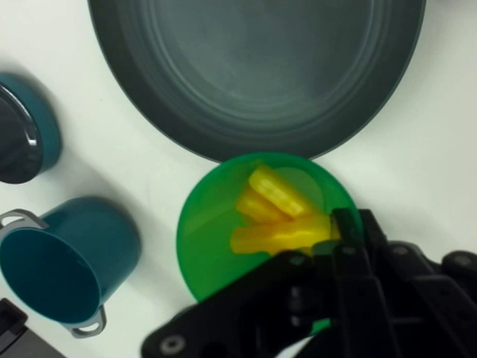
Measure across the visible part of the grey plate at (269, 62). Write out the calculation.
True size ≈ 22.8 cm
Edge pixels: (117, 81), (399, 81)
Size in pixels = 399 − 117 = 282 px
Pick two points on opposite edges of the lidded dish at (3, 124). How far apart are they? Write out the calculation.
True size ≈ 10.4 cm
Edge pixels: (6, 81), (6, 182)
Size in pixels = 182 − 81 = 101 px
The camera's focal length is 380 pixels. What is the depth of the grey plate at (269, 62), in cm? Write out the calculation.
Distance from the camera = focal length × true size / size in pixels = 380 × 22.8 / 282 = 30.7 cm
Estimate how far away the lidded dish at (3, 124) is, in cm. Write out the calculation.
Distance from the camera = focal length × true size / size in pixels = 380 × 10.4 / 101 = 39.1 cm
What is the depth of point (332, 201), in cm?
17.6
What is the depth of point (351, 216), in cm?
15.8
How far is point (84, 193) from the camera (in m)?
0.42
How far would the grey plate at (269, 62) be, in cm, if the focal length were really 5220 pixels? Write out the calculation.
Distance from the camera = focal length × true size / size in pixels = 5220 × 22.8 / 282 = 422.0 cm
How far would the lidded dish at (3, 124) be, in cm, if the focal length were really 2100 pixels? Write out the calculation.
Distance from the camera = focal length × true size / size in pixels = 2100 × 10.4 / 101 = 216.2 cm
